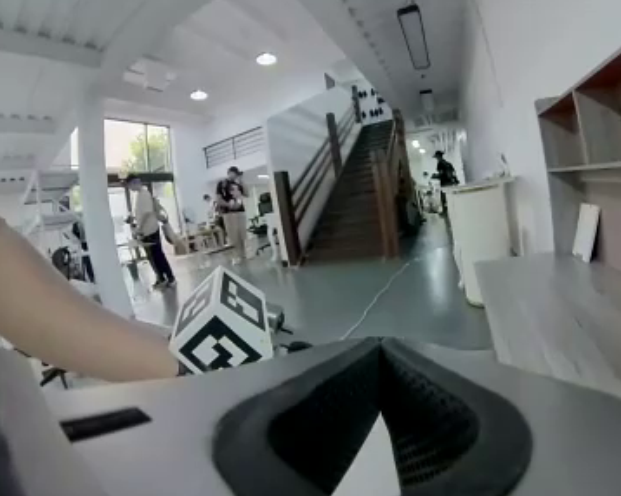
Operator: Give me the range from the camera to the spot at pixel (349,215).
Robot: That's 393.3 cm.
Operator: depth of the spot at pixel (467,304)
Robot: That's 148.0 cm.
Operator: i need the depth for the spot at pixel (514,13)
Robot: 71.4 cm.
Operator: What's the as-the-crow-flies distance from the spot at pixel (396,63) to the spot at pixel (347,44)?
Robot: The distance is about 109.1 cm.
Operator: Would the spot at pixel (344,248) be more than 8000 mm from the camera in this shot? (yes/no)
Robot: No
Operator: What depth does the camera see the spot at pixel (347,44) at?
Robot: The camera is 228.3 cm from the spot at pixel (347,44).
